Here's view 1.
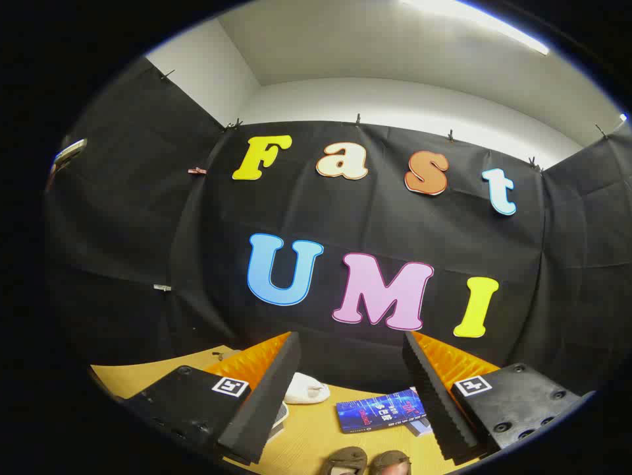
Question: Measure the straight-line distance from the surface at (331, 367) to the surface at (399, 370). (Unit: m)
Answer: 0.277

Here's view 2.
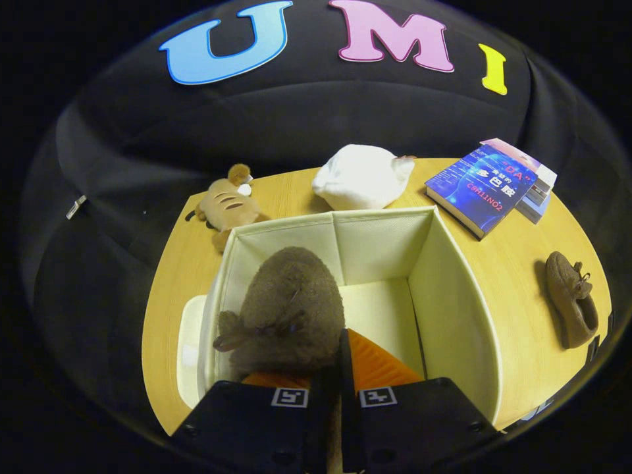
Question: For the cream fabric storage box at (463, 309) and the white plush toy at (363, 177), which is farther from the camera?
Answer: white plush toy

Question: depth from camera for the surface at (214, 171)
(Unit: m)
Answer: 0.580

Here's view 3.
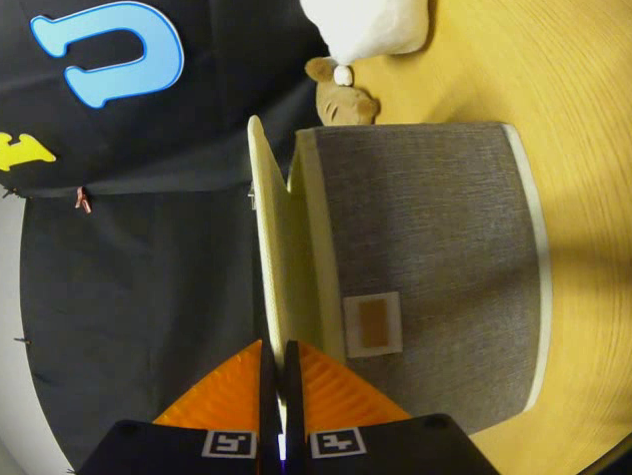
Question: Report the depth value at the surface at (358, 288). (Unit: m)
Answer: 0.172

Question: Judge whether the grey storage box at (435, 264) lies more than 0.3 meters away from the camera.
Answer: no

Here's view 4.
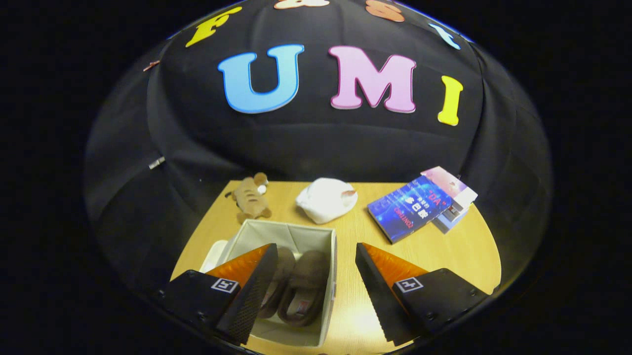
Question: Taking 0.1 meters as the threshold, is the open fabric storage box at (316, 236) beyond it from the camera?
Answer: yes

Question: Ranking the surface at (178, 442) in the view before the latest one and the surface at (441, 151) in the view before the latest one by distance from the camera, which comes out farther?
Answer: surface at (441, 151) in the view before the latest one

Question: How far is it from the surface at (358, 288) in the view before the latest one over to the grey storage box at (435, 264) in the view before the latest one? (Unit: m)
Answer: 0.047

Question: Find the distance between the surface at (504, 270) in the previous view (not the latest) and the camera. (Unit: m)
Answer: 0.184

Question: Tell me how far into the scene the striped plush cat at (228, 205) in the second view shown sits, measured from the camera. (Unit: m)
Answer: 0.413

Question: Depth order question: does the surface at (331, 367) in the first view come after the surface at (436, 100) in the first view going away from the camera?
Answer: no

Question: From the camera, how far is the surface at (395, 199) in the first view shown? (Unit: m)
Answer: 0.827

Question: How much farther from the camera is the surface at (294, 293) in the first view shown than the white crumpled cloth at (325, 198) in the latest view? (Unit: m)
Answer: 0.390

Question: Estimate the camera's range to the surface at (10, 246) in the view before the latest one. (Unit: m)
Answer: 0.995

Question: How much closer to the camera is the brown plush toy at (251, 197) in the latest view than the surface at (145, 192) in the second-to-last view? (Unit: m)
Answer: 0.535

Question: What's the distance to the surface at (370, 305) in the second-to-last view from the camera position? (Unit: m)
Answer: 0.171

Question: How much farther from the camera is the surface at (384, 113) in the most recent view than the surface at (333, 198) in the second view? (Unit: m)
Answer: 0.177

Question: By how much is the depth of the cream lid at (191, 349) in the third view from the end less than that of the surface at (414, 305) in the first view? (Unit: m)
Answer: 0.438

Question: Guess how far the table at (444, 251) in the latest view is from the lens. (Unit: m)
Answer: 0.348

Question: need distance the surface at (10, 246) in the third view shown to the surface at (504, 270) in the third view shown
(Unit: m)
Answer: 1.686

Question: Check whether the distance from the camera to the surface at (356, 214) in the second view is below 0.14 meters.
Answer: no

